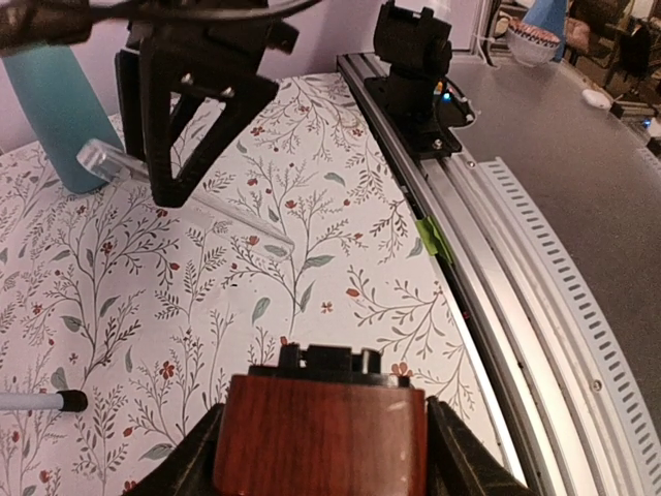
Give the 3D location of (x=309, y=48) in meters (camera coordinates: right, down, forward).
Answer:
(-0.031, -0.339, 0.548)

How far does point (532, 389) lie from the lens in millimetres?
237

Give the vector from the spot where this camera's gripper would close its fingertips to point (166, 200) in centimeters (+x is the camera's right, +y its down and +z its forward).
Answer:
(-7.9, -7.3, 6.5)

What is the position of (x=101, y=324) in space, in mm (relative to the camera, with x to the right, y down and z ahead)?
(-209, 75, 275)

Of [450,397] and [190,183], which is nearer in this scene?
[190,183]

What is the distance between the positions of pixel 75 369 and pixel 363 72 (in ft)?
1.827

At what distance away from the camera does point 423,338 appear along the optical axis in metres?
0.268

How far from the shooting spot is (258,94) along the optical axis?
0.151m

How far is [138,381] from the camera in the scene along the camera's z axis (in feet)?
0.805

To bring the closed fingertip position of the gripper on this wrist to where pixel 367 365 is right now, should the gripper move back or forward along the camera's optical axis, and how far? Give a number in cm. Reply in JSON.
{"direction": "back", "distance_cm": 2.8}

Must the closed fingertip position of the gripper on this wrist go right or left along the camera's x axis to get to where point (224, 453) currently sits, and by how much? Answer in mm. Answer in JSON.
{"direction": "left", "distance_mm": 19}

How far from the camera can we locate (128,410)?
0.230 meters

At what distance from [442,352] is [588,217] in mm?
262

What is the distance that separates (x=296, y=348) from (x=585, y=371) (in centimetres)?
29.8

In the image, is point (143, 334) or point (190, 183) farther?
point (143, 334)

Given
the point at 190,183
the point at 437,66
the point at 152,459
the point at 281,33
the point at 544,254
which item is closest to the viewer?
the point at 281,33

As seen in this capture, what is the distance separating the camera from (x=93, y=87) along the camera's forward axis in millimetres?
489

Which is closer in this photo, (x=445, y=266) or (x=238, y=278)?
(x=238, y=278)

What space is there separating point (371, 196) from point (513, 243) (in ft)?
0.509

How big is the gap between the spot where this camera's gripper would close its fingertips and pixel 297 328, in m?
0.185

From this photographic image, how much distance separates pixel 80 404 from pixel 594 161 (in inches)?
26.40

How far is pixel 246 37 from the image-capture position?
132 mm

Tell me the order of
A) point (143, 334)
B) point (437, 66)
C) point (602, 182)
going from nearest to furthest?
point (143, 334) < point (437, 66) < point (602, 182)

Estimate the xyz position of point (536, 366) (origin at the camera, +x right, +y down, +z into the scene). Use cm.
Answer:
(17.3, 10.2, 24.5)

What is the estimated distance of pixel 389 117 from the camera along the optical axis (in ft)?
1.434

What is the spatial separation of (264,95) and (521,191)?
330 millimetres

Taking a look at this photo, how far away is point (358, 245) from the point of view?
1.063 ft
